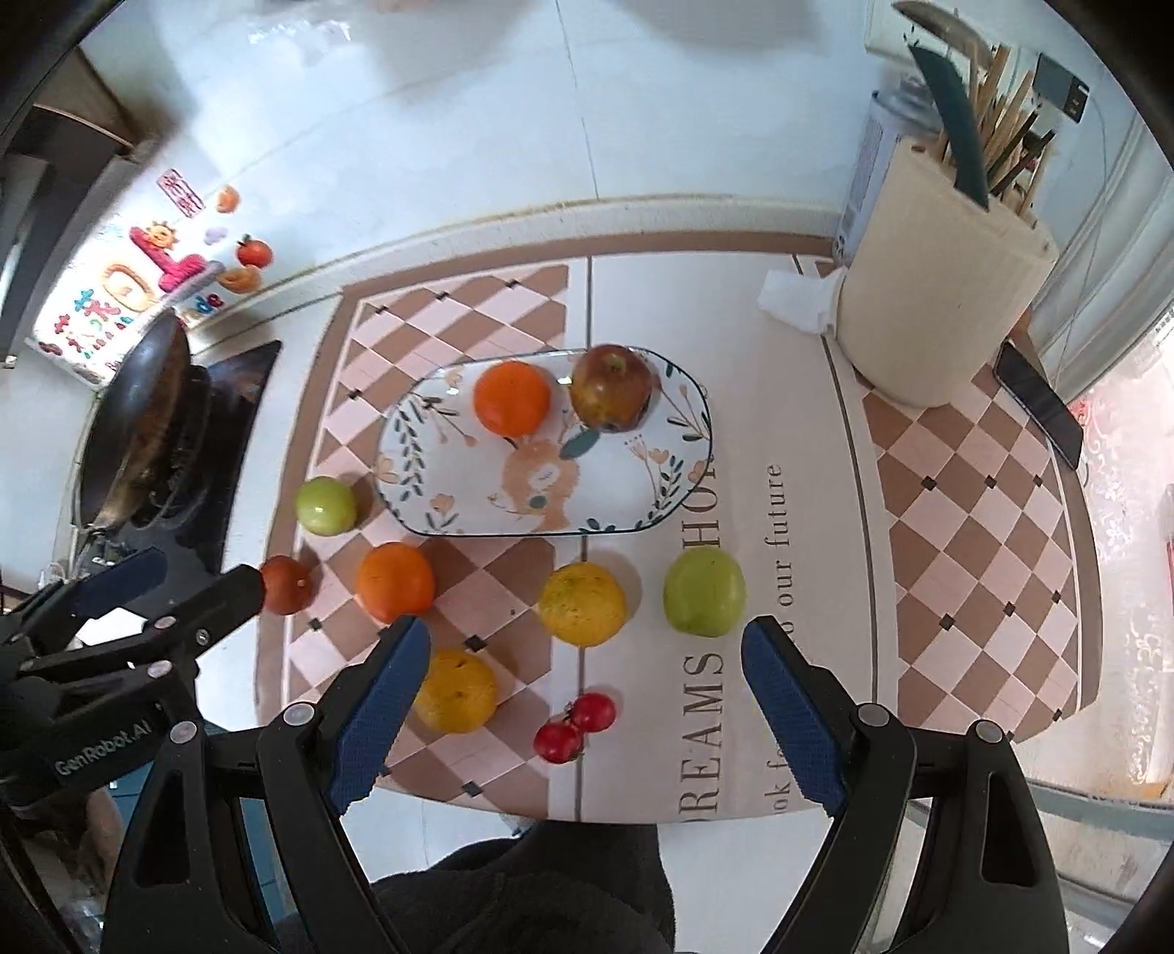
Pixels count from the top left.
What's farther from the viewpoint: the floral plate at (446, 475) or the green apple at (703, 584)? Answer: Of the pair the floral plate at (446, 475) and the green apple at (703, 584), the one farther out is the floral plate.
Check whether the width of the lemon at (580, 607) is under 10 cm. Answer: yep
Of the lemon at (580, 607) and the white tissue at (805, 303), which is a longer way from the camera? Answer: Of the lemon at (580, 607) and the white tissue at (805, 303), the camera is farther from the white tissue.
